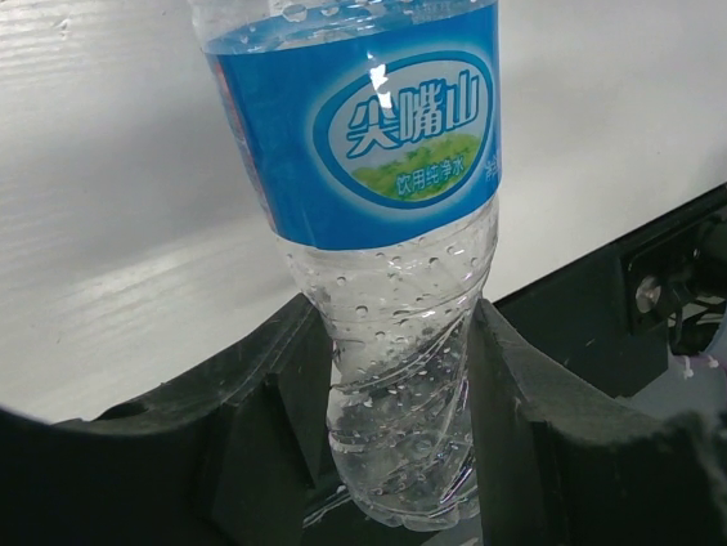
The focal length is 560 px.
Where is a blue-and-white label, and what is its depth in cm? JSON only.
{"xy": [366, 113], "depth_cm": 9.6}
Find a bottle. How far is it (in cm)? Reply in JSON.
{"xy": [346, 12], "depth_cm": 9.1}
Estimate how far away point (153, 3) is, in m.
0.22
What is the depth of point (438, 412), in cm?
13.7
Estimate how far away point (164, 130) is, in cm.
23.2
